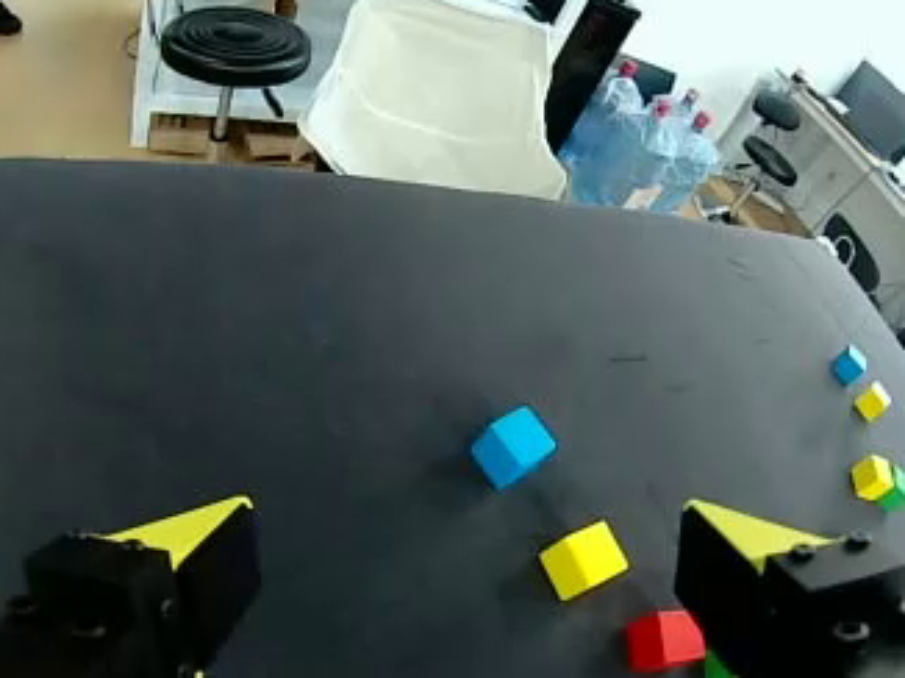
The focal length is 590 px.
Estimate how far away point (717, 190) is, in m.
2.765
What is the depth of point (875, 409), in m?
0.536
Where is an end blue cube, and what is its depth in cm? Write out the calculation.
Location: (514, 443)
Edge pixels: (484, 467), (542, 424)
Size in pixels = √((542 - 484)² + (467 - 424)²) = 72 px
True size ≈ 4.1 cm
Depth = focal length · true size / size in pixels = 590 · 4.1 / 72 = 33.6 cm
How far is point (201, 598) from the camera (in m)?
0.080
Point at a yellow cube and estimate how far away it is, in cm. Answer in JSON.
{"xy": [584, 559], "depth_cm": 27.6}
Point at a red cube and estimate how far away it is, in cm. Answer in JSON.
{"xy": [664, 643], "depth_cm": 25.6}
